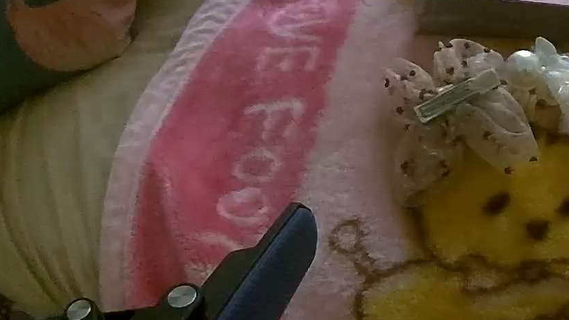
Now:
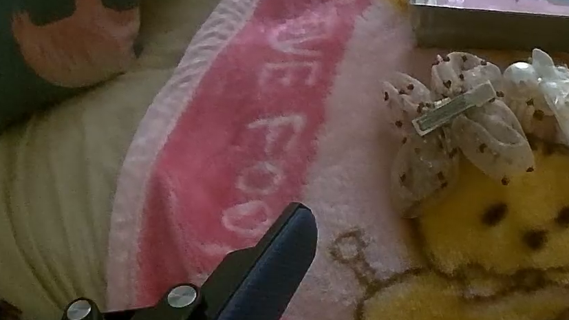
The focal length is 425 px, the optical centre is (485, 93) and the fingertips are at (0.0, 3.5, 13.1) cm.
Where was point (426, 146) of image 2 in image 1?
[428, 134]
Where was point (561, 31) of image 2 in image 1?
[564, 20]
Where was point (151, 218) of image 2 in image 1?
[145, 206]
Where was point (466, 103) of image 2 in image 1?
[469, 90]
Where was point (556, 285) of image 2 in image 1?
[560, 277]
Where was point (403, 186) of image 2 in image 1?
[405, 175]
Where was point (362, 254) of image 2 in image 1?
[361, 243]
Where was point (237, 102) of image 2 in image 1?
[235, 88]
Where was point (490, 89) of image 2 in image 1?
[494, 76]
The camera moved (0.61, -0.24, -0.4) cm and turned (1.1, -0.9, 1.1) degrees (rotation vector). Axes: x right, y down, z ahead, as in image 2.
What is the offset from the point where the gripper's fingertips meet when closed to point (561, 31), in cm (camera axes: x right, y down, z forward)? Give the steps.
In image 1: (564, 20)
Lens distortion: small
Corrected for the turn = (564, 20) rotated by (-1.1, 0.9, -1.1) degrees = (569, 27)
Parallax in x = 569 − 561 = 8 px, too small to triangulate
Depth ≈ 31.3 cm
Right of the camera ≈ 5.7 cm
Down from the camera ≈ -4.7 cm
From the fingertips = (right, down, depth) − fingertips = (5.7, -4.7, 31.3) − (0.0, 3.5, 13.1) = (5.7, -8.2, 18.2) cm
Between the fingers? no
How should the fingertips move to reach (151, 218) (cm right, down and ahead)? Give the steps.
In image 1: (145, 206)
Lens distortion: too large to triangulate
Depth ≈ 18.8 cm
Right of the camera ≈ -20.1 cm
Down from the camera ≈ 7.5 cm
From the fingertips = (right, down, depth) − fingertips = (-20.1, 7.5, 18.8) − (0.0, 3.5, 13.1) = (-20.1, 4.0, 5.7) cm
Between the fingers? no
